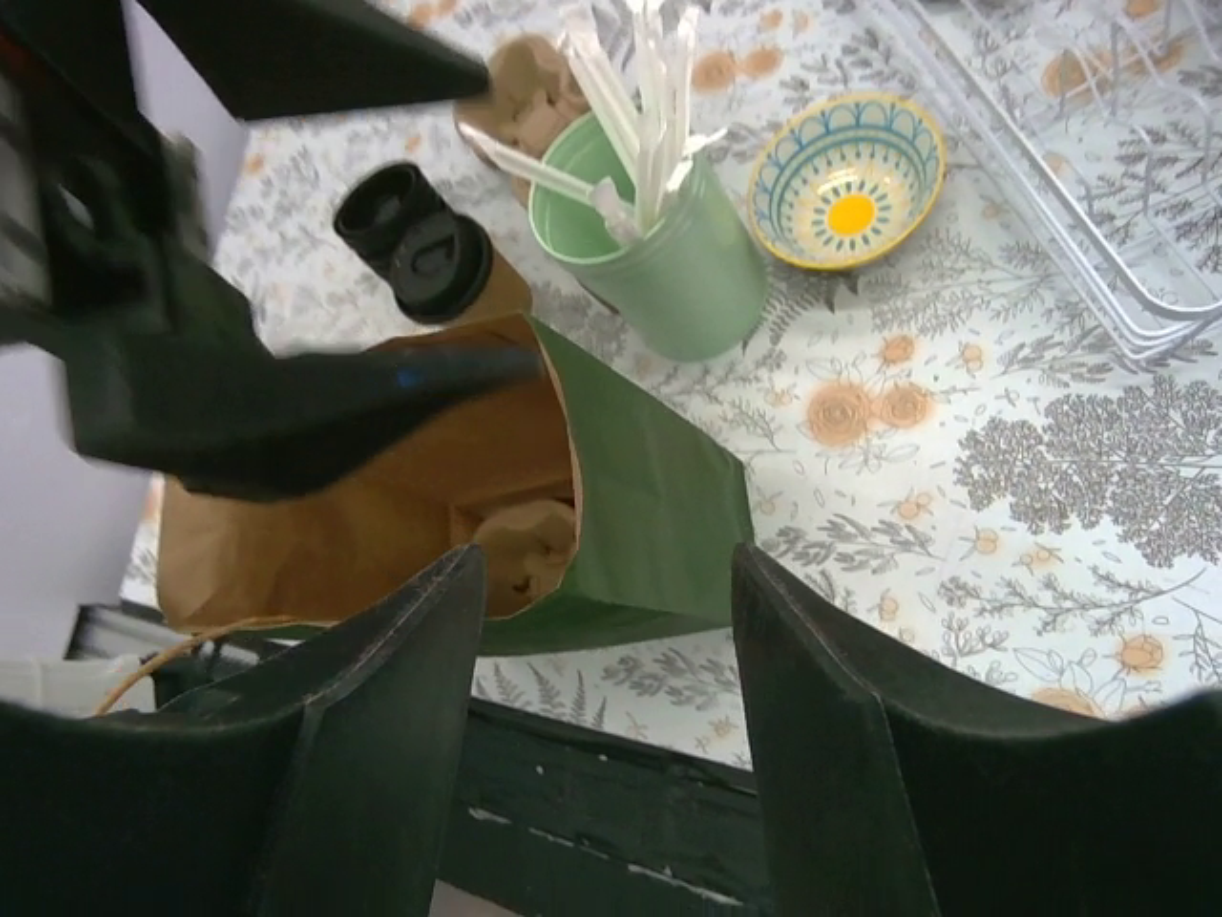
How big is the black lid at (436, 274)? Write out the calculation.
True span ≈ 8.4 cm
Opposite edges: (412, 317), (469, 218)
Span in the image = √((469 - 412)² + (317 - 218)²) = 114 px
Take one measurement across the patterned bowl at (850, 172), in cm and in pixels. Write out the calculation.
True span ≈ 12.0 cm
Opposite edges: (753, 181), (942, 181)
Span in the image = 942 - 753 = 189 px
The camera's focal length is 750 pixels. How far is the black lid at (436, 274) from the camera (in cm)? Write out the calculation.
Distance from the camera = focal length × true span / span in the image = 750 × 8.4 / 114 = 55.3 cm
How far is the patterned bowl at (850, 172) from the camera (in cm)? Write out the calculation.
Distance from the camera = focal length × true span / span in the image = 750 × 12.0 / 189 = 47.6 cm
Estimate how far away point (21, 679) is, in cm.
45.1
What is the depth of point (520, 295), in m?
0.601
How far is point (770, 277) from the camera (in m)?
0.543
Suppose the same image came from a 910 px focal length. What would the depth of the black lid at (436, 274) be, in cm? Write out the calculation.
Distance from the camera = focal length × true span / span in the image = 910 × 8.4 / 114 = 67.1 cm
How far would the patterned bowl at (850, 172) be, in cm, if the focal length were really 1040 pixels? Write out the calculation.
Distance from the camera = focal length × true span / span in the image = 1040 × 12.0 / 189 = 66.0 cm
